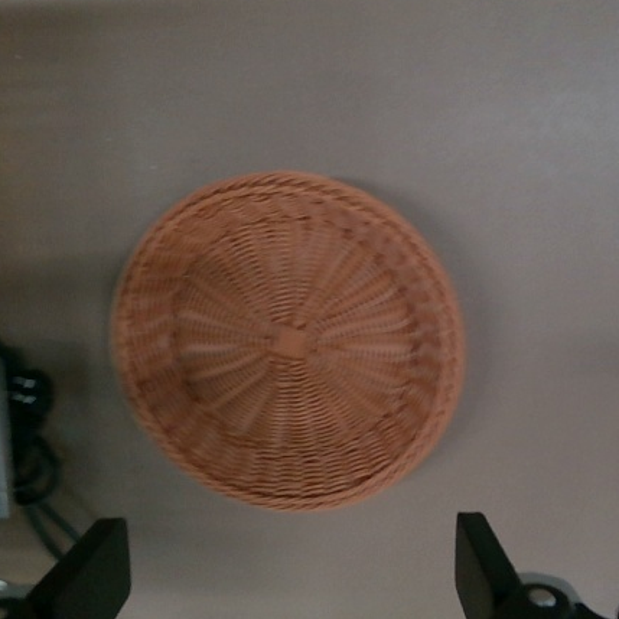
sideways offset the basket located at x=287, y=341 vs gripper
Give it in inches.
Left by 2 inches
What's the approach-axis offset to the basket located at x=287, y=341 from the fingertips in inches?
13 inches
